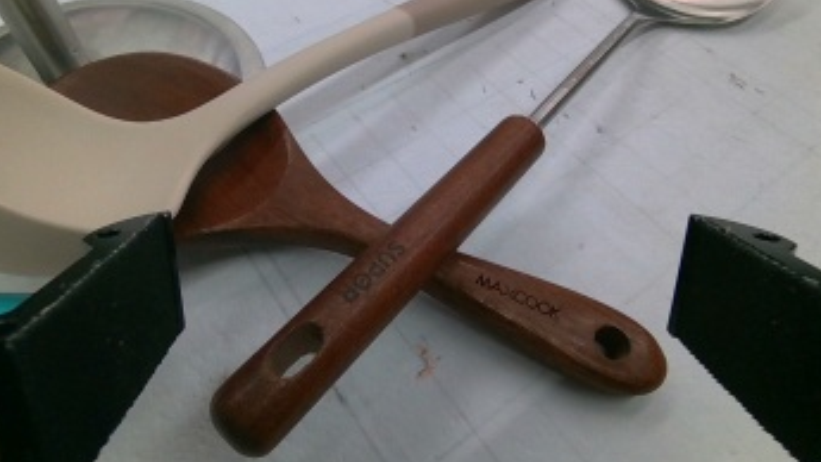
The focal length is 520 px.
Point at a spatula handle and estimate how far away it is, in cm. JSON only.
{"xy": [262, 401], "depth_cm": 11.8}
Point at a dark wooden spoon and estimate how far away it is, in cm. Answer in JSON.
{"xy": [262, 198], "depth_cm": 16.1}
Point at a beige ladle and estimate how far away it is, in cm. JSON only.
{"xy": [8, 170], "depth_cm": 14.1}
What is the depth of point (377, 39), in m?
0.197
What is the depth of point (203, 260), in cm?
17.4
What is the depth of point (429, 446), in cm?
14.3
